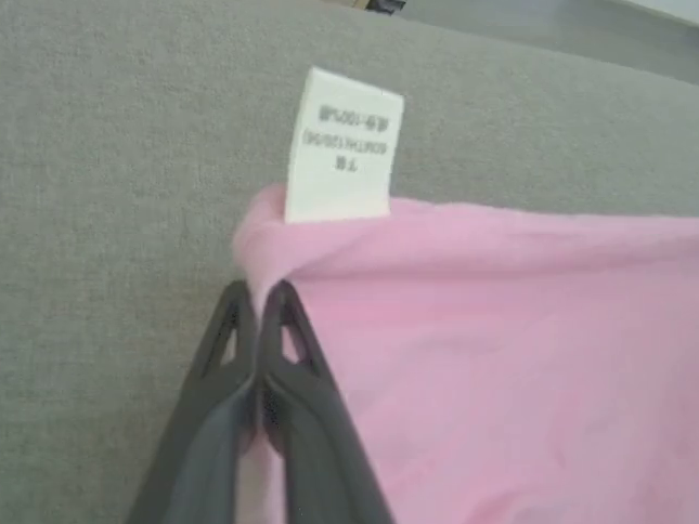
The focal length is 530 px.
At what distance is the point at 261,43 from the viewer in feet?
0.838

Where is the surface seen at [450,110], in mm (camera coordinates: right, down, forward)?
(51, -80, 295)

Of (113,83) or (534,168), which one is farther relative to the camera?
(534,168)

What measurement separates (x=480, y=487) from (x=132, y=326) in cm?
12.6

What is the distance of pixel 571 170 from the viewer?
1.038ft

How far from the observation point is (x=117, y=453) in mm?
142

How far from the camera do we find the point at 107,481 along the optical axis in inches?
5.43

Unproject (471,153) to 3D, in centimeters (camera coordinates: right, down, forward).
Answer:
(6.0, -5.5, 28.3)

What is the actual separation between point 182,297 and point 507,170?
0.617 feet

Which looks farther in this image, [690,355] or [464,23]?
[464,23]

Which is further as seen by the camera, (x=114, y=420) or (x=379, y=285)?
(x=379, y=285)

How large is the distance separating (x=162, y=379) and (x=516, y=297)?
0.147m

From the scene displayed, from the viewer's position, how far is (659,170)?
14.36 inches

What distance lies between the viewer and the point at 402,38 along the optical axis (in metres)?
0.316

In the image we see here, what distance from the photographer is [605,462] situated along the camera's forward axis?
215 millimetres

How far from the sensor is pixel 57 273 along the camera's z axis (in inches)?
6.11

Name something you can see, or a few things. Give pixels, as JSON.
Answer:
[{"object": "white label", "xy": [345, 148]}]

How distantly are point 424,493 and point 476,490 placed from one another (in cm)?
2.1
